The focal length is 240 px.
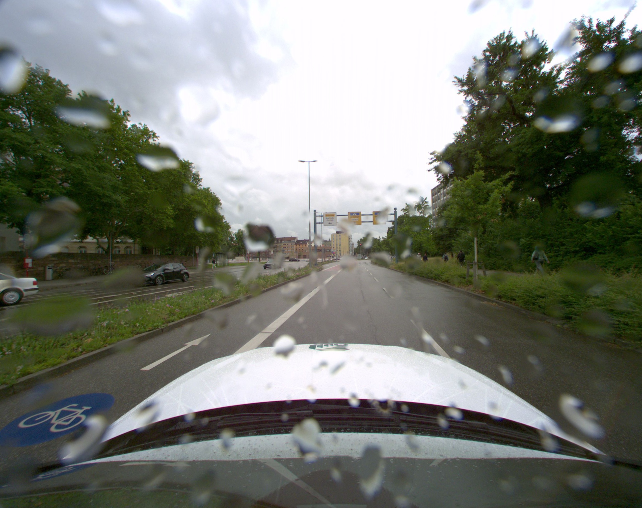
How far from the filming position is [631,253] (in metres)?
10.4

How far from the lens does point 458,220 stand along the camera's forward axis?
1070 centimetres

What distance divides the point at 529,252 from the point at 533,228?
1749 millimetres

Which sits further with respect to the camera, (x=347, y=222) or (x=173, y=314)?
(x=347, y=222)

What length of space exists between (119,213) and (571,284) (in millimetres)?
32052

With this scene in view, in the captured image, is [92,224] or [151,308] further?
[92,224]

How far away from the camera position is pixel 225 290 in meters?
8.99

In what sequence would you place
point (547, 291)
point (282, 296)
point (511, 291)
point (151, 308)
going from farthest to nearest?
point (282, 296), point (511, 291), point (151, 308), point (547, 291)

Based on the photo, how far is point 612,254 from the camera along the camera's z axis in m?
10.8

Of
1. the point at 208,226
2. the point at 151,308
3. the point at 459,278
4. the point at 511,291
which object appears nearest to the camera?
the point at 151,308

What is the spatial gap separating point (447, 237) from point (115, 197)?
44873mm

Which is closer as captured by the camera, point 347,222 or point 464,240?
point 464,240

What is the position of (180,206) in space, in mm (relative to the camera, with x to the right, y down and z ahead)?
(-18704, -5899, 31069)

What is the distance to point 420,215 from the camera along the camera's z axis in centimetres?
5998

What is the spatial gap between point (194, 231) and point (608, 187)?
148 feet

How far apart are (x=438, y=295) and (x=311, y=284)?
6057mm

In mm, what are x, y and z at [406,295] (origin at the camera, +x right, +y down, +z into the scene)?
(3119, 1611, 9219)

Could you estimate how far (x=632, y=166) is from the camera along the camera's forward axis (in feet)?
54.5

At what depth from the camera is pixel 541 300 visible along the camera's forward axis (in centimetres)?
569

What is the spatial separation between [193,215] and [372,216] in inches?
924

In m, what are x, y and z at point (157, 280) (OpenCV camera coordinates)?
(-10.88, 1.76, 15.53)

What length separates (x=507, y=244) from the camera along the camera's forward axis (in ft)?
57.5

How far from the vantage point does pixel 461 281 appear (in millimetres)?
11037
